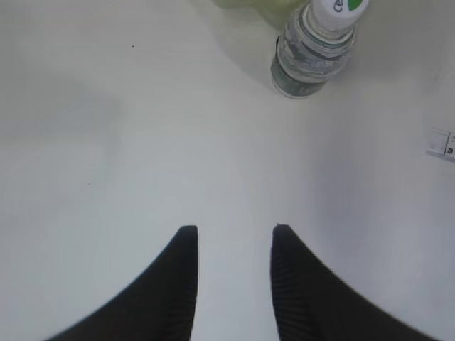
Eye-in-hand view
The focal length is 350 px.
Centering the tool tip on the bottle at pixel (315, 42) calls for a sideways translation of 59 mm right.
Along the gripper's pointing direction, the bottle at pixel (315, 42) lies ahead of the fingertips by 165 mm.
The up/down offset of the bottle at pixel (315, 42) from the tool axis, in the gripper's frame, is 63 mm up.
